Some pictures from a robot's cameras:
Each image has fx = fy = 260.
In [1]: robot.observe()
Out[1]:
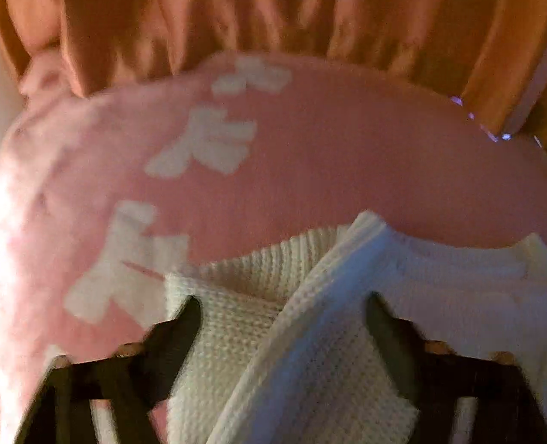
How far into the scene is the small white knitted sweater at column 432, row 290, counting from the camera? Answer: The small white knitted sweater at column 432, row 290 appears at a camera distance of 16.5 centimetres.
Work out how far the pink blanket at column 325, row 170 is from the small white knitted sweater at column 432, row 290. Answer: The Euclidean distance from the pink blanket at column 325, row 170 to the small white knitted sweater at column 432, row 290 measures 13.7 centimetres.
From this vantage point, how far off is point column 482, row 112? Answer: In this image, the depth of point column 482, row 112 is roughly 28.8 centimetres.
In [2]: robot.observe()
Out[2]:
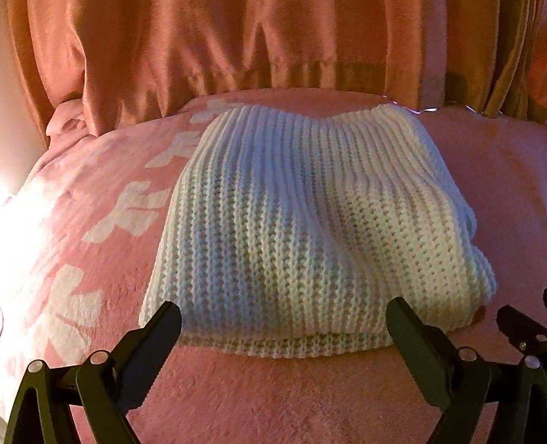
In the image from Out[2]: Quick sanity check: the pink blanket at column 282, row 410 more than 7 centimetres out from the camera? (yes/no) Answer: Yes
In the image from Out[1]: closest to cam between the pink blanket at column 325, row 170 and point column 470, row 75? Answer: Between point column 470, row 75 and the pink blanket at column 325, row 170, the nearer to the camera turns out to be the pink blanket at column 325, row 170.
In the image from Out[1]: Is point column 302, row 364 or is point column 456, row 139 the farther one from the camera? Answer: Between point column 302, row 364 and point column 456, row 139, the more distant from the lens is point column 456, row 139.
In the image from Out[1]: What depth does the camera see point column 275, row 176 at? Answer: Seen from the camera, point column 275, row 176 lies at a depth of 22.7 centimetres.
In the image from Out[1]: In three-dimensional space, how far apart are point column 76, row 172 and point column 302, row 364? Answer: The segment joining point column 76, row 172 and point column 302, row 364 has a length of 28.7 centimetres.
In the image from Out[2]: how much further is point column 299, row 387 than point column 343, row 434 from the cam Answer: Relative to the camera, point column 299, row 387 is deeper than point column 343, row 434 by 2.6 centimetres.
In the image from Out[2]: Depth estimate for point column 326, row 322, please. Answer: From the lens, point column 326, row 322 is about 12.3 centimetres away.
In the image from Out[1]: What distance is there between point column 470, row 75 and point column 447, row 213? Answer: Between point column 470, row 75 and point column 447, row 213, the distance is 26.9 centimetres.
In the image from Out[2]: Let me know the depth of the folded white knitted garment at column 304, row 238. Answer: In camera coordinates, the folded white knitted garment at column 304, row 238 has a depth of 12.9 centimetres.
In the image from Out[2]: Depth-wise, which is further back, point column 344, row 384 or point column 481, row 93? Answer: Between point column 344, row 384 and point column 481, row 93, the object deeper in the scene is point column 481, row 93.
